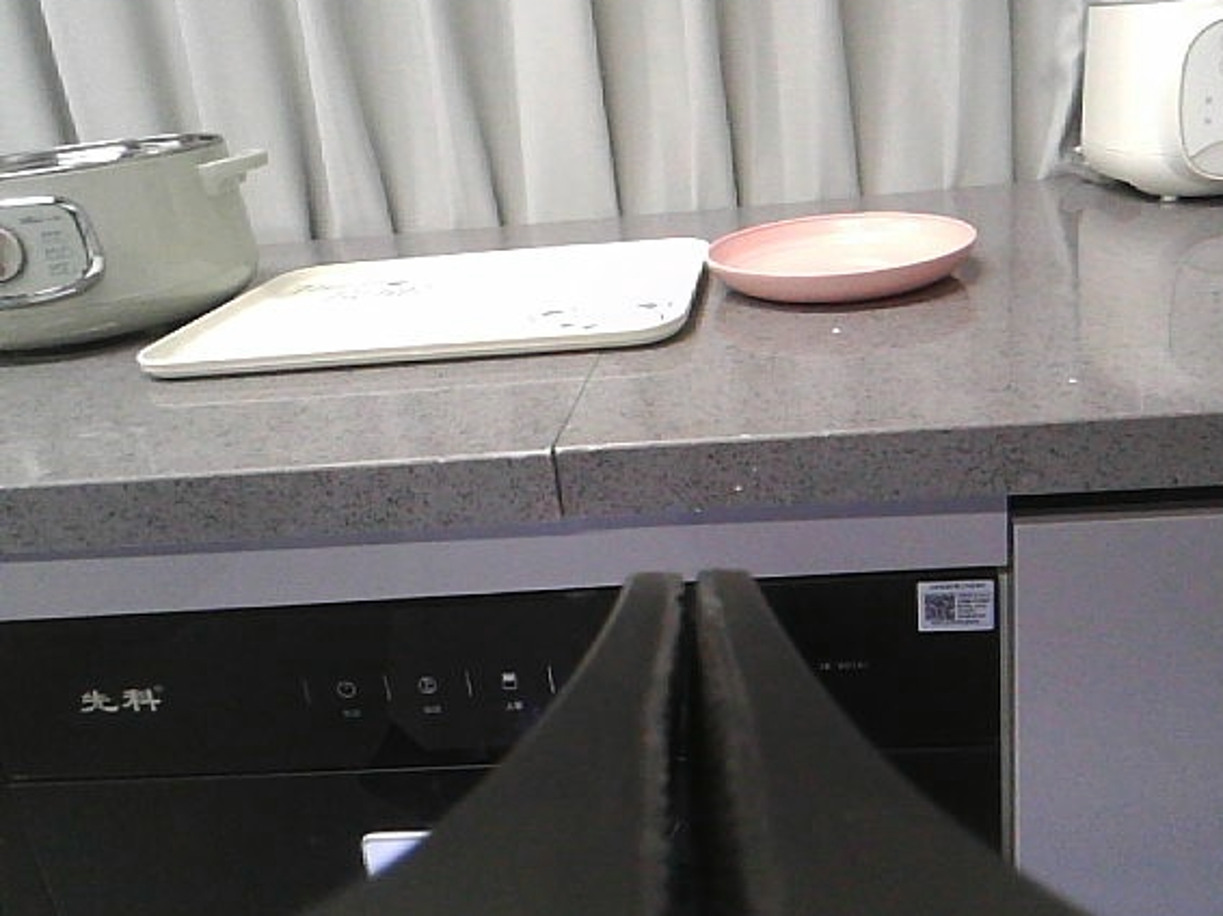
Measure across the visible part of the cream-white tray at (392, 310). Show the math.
True size ~ 37.7 cm
Opposite edges: (186, 325), (697, 288)
Size in the image = sqrt((697 - 186)**2 + (325 - 288)**2) = 512 px
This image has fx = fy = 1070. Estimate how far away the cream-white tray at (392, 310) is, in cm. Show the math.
Distance = focal length * true size / size in the image = 1070 * 37.7 / 512 = 78.8 cm
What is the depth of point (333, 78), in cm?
112.0
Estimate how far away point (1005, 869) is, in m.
0.066
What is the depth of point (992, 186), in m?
1.093
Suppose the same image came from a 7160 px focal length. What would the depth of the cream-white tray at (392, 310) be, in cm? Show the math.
Distance = focal length * true size / size in the image = 7160 * 37.7 / 512 = 527.2 cm
